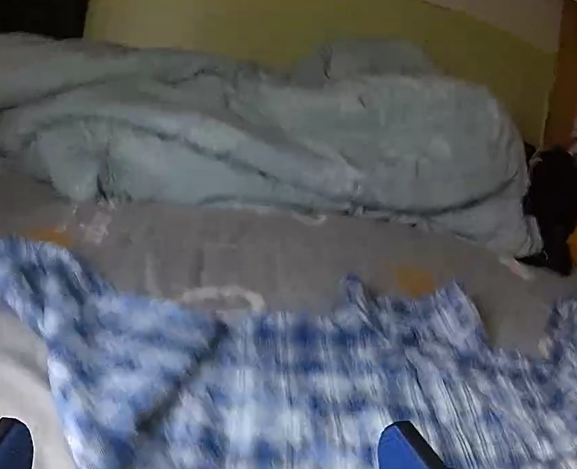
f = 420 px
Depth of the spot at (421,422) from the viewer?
Somewhere near 13.7 inches.
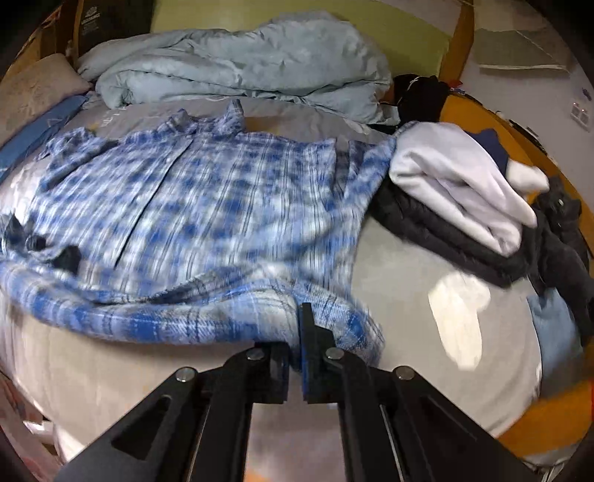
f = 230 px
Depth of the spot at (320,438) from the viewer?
Somewhere near 5.8 inches.
